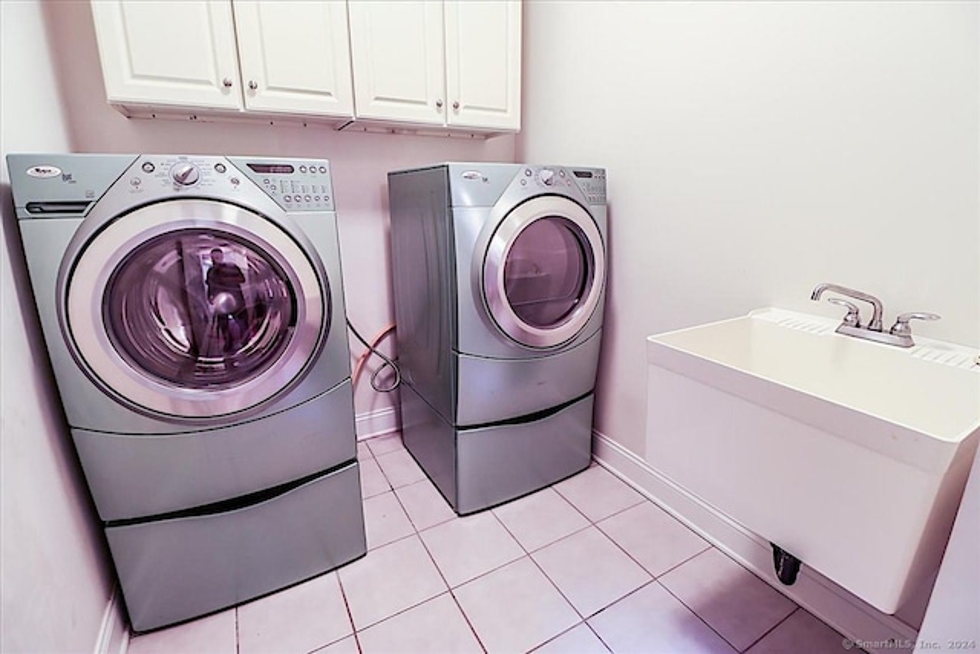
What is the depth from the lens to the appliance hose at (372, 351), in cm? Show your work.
Opposite edges: (346, 316), (397, 389)
Physical span across the view ≈ 42.7 cm
Span in the image = √((397 - 346)² + (389 - 316)²) = 89 px
Focal length ≈ 470 px
Depth = focal length × physical span / span in the image = 470 × 42.7 / 89 = 225.5 cm
